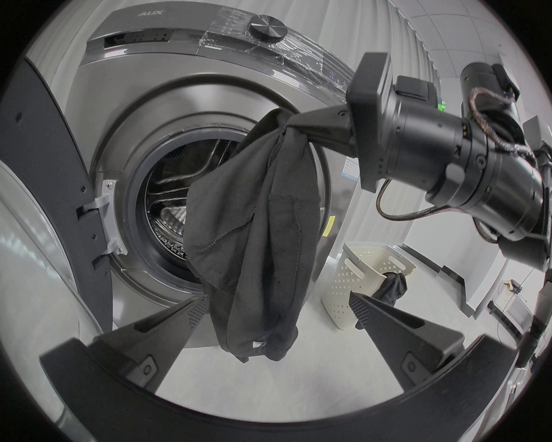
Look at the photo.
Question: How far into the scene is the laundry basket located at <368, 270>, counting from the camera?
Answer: 469 mm.

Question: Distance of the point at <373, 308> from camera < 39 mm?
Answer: No.

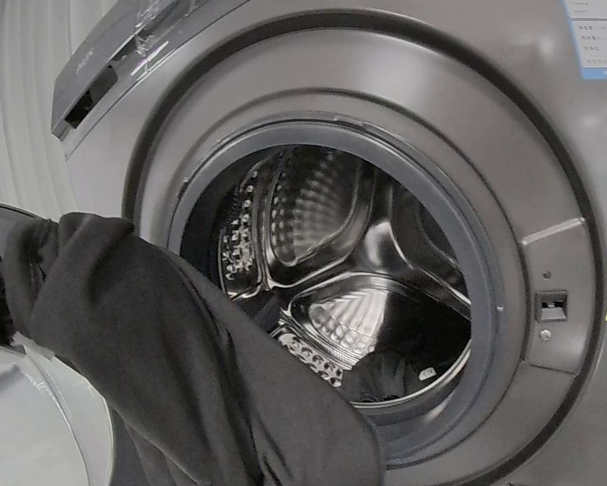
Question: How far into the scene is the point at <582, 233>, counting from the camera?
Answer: 147 mm.

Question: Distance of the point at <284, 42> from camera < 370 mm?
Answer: Yes.

